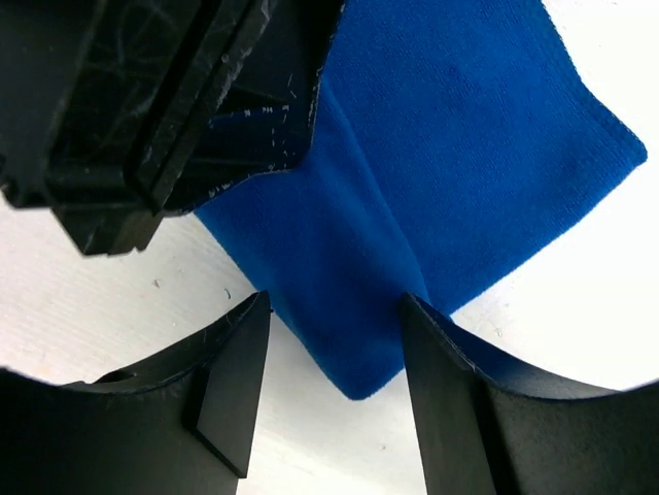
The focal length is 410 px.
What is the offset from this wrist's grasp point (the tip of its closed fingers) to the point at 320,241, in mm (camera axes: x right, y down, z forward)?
(-5, -23, 6)

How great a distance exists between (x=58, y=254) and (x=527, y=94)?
206 millimetres

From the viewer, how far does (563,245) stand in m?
0.182

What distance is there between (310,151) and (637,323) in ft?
0.580

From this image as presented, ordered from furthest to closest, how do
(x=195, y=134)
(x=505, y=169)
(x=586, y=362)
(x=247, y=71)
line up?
(x=586, y=362)
(x=505, y=169)
(x=247, y=71)
(x=195, y=134)

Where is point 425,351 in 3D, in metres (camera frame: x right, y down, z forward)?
(0.024, 0.026, 0.109)

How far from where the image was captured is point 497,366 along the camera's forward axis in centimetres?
8.3

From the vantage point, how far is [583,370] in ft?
0.654

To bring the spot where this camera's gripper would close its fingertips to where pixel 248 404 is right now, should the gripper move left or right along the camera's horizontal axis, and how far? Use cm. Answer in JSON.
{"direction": "left", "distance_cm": 2.4}

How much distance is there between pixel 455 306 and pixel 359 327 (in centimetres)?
4.5

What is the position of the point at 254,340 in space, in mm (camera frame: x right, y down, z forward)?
(-24, 26, 120)

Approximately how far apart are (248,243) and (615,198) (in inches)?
6.30

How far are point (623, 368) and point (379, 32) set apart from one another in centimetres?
19.6

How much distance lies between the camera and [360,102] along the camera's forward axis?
6.19 inches

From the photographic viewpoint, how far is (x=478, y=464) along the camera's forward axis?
6.8cm

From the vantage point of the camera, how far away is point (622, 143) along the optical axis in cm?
15.5

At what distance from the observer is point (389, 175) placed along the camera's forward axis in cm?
16.4

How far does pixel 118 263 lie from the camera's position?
17.6 centimetres

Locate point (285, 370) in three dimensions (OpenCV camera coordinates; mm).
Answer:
(-25, 55, 193)

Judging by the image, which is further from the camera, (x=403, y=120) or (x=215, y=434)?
(x=403, y=120)

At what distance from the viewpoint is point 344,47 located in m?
0.152

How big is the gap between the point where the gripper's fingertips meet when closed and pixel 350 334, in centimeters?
2.1

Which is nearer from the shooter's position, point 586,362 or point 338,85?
point 338,85

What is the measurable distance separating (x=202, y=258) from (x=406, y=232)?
8.9 centimetres

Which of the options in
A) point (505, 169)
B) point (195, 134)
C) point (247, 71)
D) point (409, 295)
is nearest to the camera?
point (195, 134)

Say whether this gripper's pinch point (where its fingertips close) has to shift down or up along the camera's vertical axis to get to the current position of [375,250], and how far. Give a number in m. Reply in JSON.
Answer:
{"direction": "up", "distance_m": 0.019}

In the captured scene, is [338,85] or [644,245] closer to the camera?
[338,85]
